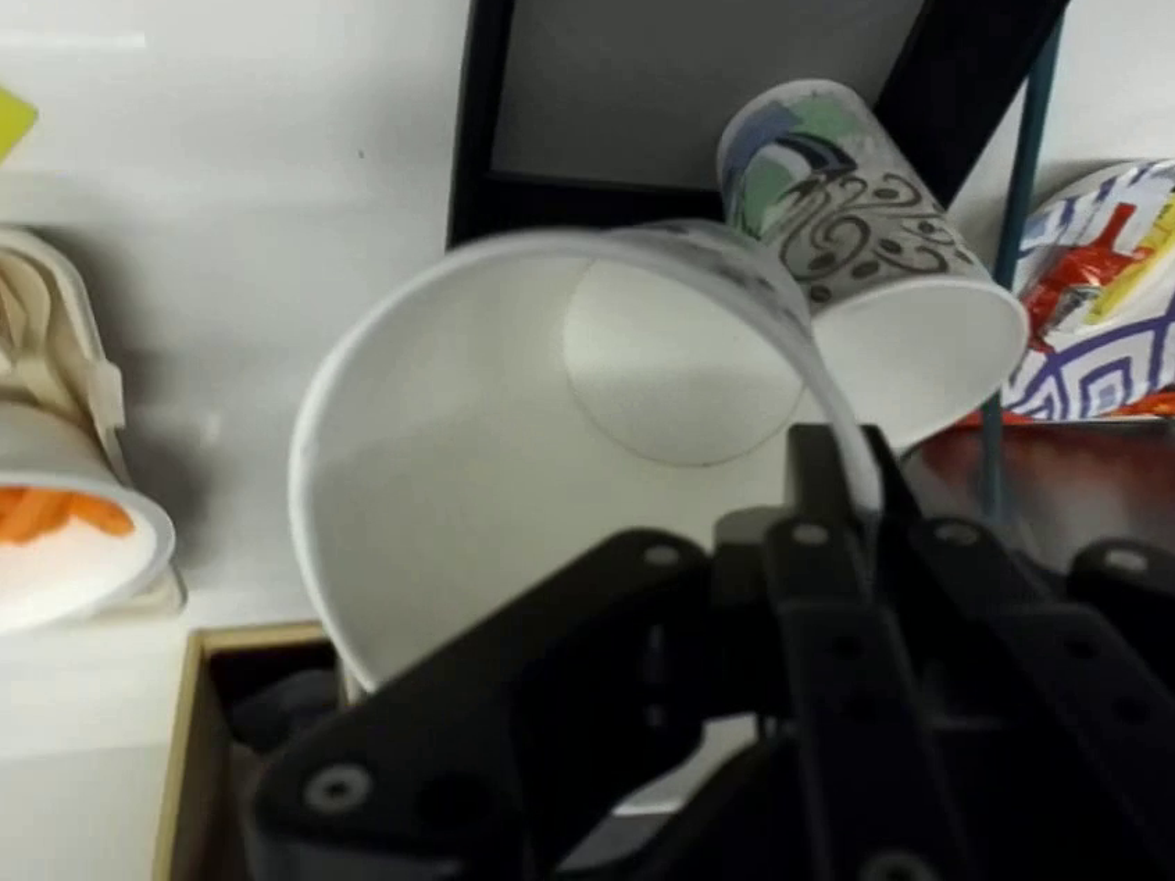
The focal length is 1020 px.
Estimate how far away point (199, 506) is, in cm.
47.5
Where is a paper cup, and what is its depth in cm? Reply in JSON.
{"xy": [920, 327], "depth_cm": 30.0}
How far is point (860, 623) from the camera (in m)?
0.10
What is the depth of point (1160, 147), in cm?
42.8
